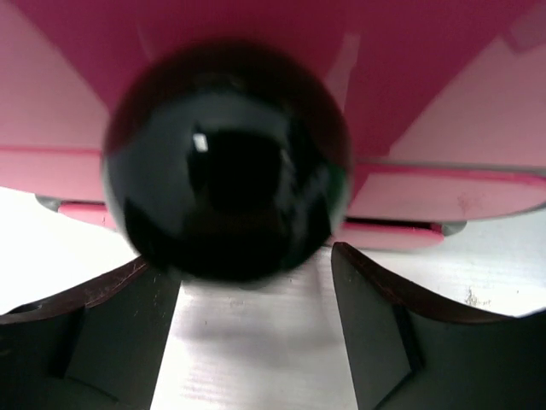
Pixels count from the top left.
The separation between the fingertips and the knob located at (226,162) measures 8.2 centimeters.
